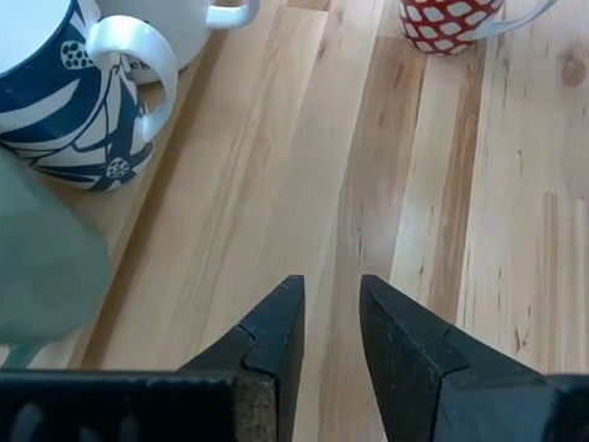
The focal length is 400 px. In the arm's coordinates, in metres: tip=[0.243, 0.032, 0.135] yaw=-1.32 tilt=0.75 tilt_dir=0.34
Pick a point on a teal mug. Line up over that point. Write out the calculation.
Teal mug: pixel (7, 262)
Spot straight below the gripper: (338, 348)
Error right in the image ~ -0.118 m
Error up in the image ~ 0.019 m
Image right, in the arm's axes = (cos(yaw), sin(yaw)) = (cos(-1.32), sin(-1.32)) = (0.248, -0.969)
Image up, in the arm's axes = (-sin(yaw), cos(yaw)) = (0.969, 0.248)
Move = error right * image right + error up * image up = -0.118 * (0.248, -0.969) + 0.019 * (0.969, 0.248) = (-0.011, 0.119) m
Goal = tip + move = (0.243, 0.032) + (-0.011, 0.119) = (0.232, 0.151) m
Distance to move = sqrt((-0.011)**2 + 0.119**2) = 0.120 m
Lined up to begin with (within 0.02 m)? 0.120 >= 0.02, so no
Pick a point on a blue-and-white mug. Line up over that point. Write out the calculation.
Blue-and-white mug: pixel (19, 68)
Spot straight below the gripper: (338, 348)
Error right in the image ~ -0.113 m
Error up in the image ~ 0.085 m
Image right, in the arm's axes = (cos(yaw), sin(yaw)) = (cos(-1.32), sin(-1.32)) = (0.248, -0.969)
Image up, in the arm's axes = (-sin(yaw), cos(yaw)) = (0.969, 0.248)
Move = error right * image right + error up * image up = -0.113 * (0.248, -0.969) + 0.085 * (0.969, 0.248) = (0.054, 0.131) m
Goal = tip + move = (0.243, 0.032) + (0.054, 0.131) = (0.297, 0.163) m
Distance to move = sqrt(0.054**2 + 0.131**2) = 0.142 m
Lined up to begin with (within 0.02 m)? 0.142 >= 0.02, so no
